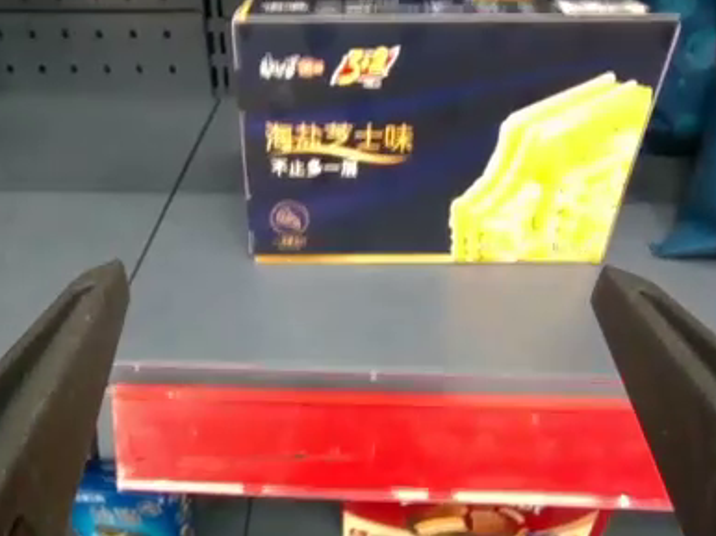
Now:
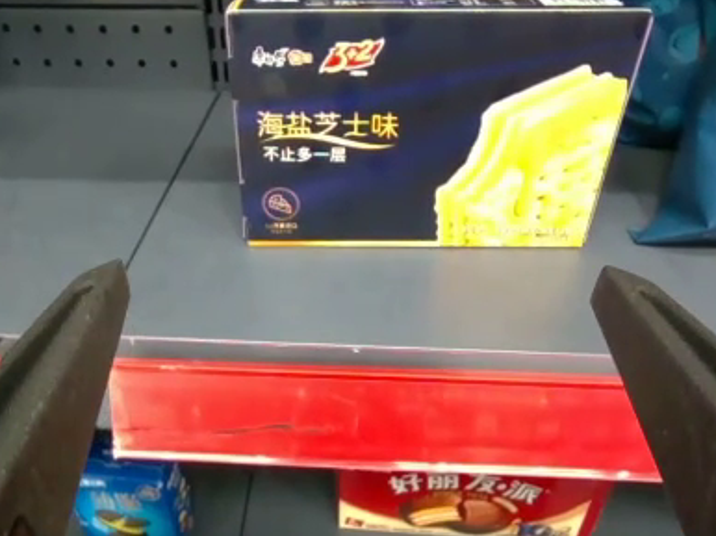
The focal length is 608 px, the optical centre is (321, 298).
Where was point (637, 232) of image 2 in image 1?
[657, 245]
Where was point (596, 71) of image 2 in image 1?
[620, 79]
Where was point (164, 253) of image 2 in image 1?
[167, 270]
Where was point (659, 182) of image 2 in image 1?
[677, 192]
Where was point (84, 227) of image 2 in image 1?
[83, 242]
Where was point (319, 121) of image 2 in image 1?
[330, 133]
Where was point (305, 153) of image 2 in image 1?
[315, 166]
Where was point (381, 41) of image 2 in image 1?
[395, 50]
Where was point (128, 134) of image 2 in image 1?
[127, 143]
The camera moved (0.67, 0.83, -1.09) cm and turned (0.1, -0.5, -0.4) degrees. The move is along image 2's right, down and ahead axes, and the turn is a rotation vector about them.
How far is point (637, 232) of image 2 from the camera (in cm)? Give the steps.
Same point in image 1: (657, 245)
Lens distortion: small
Corrected for the turn = (657, 245) rotated by (-0.1, 0.5, 0.4) degrees = (664, 248)
Disparity in x = 664 - 637 = 27 px
Pixels from centre = 664 - 321 = 343 px
Depth = (focal length · move right - pixels from centre · move ahead) / disparity = (608 · 0.67 - 343 · (-1.09)) / 27 = (407.36 - (-373.87)) / 27 = 781.23 / 27 = 28.9 cm
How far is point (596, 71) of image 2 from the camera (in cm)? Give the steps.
Same point in image 1: (620, 79)
Lens distortion: small
Corrected for the turn = (620, 79) rotated by (-0.1, 0.5, 0.4) degrees = (628, 81)
Disparity in x = 628 - 596 = 32 px
Pixels from centre = 628 - 321 = 307 px
Depth = (focal length · move right - pixels from centre · move ahead) / disparity = (608 · 0.67 - 307 · (-1.09)) / 32 = (407.36 - (-334.63)) / 32 = 741.99 / 32 = 23.2 cm
